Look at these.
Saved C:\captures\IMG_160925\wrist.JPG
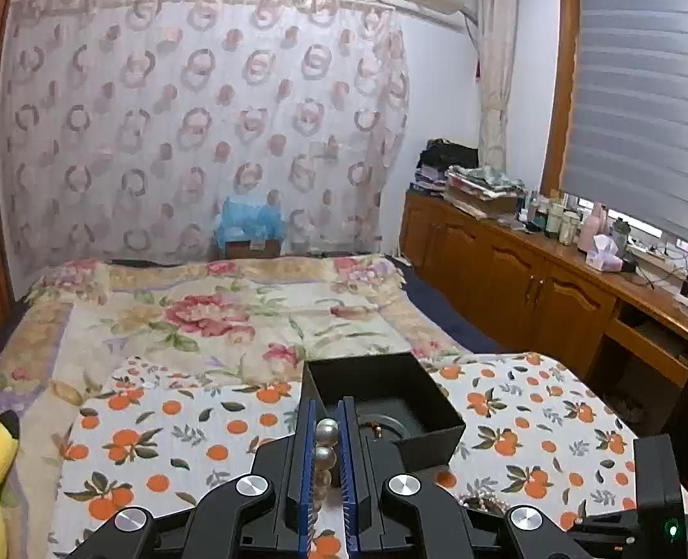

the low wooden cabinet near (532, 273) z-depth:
158 centimeters.
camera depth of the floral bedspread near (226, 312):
117 centimeters.
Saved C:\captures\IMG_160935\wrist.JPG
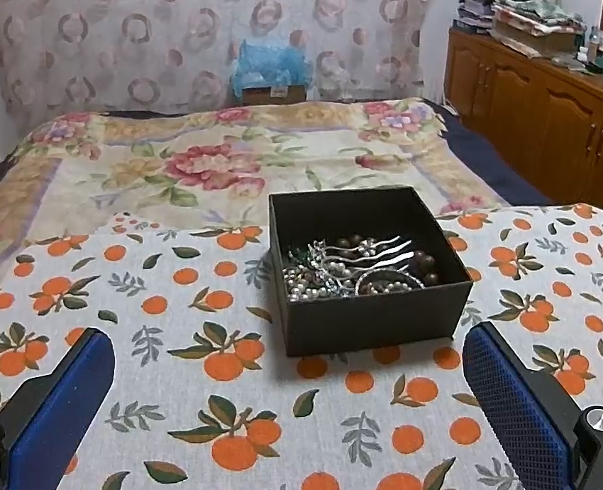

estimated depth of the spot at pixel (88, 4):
163 centimeters.
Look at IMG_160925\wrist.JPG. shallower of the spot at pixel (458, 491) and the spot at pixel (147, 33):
The spot at pixel (458, 491).
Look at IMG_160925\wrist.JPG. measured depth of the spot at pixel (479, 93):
232 centimeters.
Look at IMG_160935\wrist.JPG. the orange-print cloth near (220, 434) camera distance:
25 centimeters.
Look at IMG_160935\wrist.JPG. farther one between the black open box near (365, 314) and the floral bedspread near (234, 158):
The floral bedspread.
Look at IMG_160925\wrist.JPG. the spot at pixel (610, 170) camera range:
158 centimeters.
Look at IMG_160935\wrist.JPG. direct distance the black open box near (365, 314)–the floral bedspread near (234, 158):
98 centimeters.
